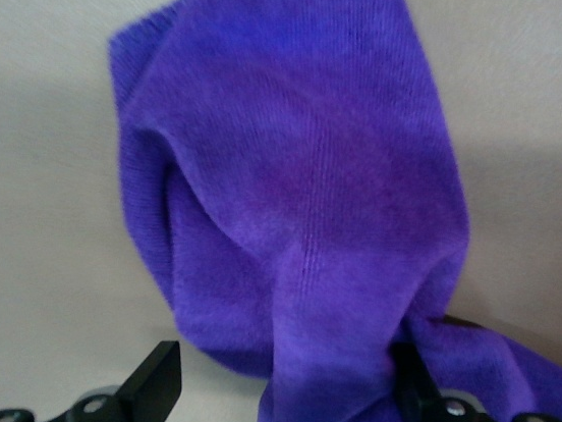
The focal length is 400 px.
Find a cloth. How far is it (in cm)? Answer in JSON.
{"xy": [305, 220], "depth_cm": 11.0}
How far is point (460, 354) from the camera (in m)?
0.138
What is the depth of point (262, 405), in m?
0.153
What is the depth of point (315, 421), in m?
0.131
